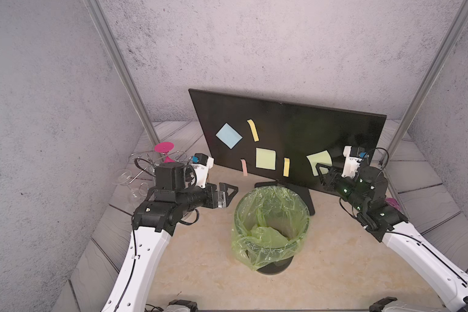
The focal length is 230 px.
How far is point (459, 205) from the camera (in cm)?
79.7
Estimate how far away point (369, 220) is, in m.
0.556
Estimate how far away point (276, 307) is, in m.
0.790
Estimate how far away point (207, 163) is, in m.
0.630
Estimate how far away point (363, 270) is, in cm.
86.7
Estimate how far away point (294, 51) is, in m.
0.852
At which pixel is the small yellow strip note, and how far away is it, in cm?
(287, 160), 82.2 cm
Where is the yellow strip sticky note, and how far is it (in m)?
(255, 136), 0.772 m
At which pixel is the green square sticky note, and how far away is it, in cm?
(265, 158), 82.9 cm
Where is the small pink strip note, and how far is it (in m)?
(244, 169), 0.931 m
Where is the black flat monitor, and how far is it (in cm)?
(282, 141), 98.0 cm
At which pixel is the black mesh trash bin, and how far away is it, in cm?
(270, 222), 88.4 cm
